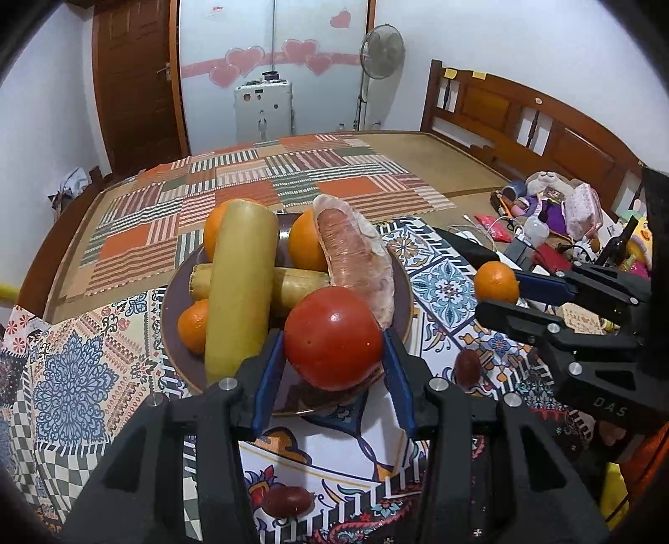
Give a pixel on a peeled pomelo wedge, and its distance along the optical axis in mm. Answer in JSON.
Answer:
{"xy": [359, 268], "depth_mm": 163}

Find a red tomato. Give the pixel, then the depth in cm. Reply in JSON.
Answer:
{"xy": [333, 337], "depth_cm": 10.2}

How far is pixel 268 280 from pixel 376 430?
113 millimetres

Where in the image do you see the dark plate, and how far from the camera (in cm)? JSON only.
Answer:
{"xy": [171, 301], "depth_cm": 17.5}

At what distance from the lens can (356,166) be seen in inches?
34.71

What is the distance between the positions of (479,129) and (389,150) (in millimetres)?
569

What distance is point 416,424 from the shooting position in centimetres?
6.4

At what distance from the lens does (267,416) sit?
7.4 cm

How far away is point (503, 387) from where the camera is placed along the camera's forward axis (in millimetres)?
152

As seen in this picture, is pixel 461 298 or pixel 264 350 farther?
pixel 461 298

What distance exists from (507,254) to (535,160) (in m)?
0.805

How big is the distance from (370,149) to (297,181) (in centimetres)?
46.6

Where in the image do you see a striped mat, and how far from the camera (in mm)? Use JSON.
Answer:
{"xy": [250, 188], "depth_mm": 734}

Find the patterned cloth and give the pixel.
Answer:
(75, 376)

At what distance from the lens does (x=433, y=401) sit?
2.76 inches

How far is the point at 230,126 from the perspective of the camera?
1619 millimetres

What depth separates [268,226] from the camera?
145 mm

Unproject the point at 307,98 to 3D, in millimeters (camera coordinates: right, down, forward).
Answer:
(-216, -1360, 1711)

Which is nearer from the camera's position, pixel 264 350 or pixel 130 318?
pixel 264 350

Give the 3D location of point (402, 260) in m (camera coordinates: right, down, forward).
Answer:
(0.067, -0.010, 0.252)

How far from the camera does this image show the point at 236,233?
0.135 m

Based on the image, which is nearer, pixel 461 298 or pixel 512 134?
pixel 461 298
